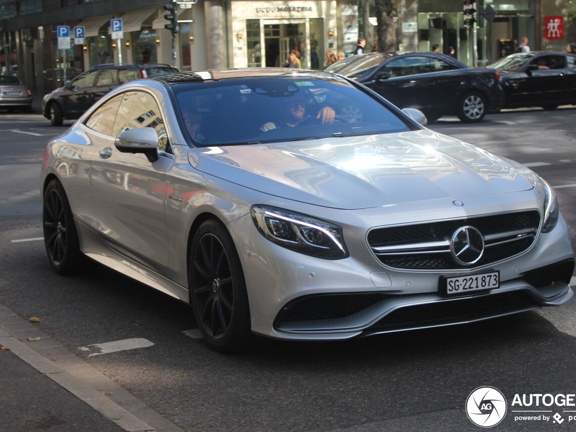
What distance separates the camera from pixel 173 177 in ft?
18.2

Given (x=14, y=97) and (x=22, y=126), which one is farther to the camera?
(x=14, y=97)

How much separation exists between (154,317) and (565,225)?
268 centimetres

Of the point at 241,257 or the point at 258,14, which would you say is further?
the point at 258,14

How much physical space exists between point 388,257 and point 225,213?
0.92m

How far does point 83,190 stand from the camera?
6934 mm

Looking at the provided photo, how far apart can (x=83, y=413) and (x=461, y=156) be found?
105 inches

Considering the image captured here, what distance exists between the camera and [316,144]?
5.71m

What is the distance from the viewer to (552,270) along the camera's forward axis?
5142 mm

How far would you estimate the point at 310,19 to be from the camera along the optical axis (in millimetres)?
41834

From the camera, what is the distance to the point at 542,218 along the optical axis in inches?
199

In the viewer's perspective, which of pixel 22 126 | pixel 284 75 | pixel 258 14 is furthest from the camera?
pixel 258 14

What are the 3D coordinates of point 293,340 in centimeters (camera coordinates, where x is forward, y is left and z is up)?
(469, -3, -63)

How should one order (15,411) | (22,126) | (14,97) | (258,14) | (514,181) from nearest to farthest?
(15,411) → (514,181) → (22,126) → (14,97) → (258,14)

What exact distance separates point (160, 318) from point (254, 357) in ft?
3.95

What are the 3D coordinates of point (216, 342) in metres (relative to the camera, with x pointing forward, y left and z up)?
(5.10, 0.40, -0.70)

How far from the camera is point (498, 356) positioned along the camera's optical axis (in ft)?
16.0

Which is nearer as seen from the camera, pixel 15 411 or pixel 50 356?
pixel 15 411

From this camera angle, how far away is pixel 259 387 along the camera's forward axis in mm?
4565

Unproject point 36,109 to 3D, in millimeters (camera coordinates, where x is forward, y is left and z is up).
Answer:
(39041, 10639, 4496)

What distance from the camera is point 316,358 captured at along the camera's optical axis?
5.01m

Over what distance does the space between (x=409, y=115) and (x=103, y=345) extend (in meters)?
2.75

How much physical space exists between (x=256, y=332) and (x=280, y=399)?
0.52 m
